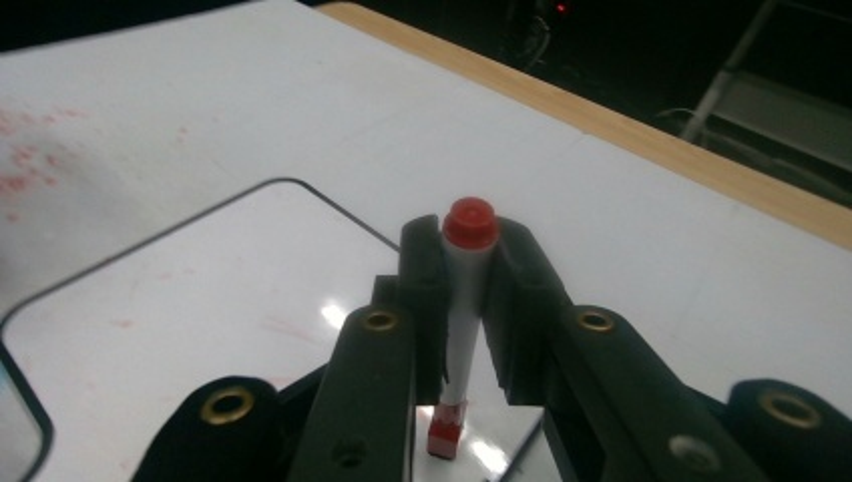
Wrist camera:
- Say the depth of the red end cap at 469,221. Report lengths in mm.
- approximately 92 millimeters
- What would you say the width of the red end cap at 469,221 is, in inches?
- approximately 0.4 inches
